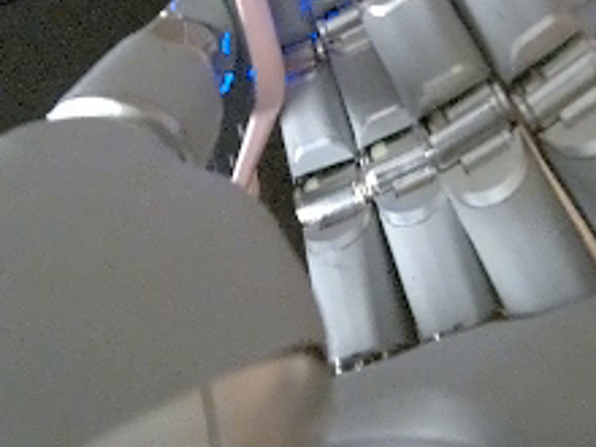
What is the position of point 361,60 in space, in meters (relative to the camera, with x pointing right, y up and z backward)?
(0.012, 0.028, -0.109)

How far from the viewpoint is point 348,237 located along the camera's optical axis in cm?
10.8

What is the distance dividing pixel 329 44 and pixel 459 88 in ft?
0.093

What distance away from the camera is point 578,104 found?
3.58 inches

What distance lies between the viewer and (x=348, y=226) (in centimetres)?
10.9

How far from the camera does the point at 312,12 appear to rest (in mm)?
113

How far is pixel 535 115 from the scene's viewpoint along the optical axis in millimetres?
93

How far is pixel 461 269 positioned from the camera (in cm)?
9.9

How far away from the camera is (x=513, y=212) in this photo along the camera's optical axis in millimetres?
92

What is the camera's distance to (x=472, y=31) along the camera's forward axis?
0.099m

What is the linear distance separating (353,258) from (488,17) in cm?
4.5

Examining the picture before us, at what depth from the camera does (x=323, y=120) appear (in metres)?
0.111

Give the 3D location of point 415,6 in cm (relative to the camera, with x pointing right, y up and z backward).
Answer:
(2.0, 3.3, -9.7)

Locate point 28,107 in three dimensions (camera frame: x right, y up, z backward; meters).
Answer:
(-0.313, 0.130, -0.756)
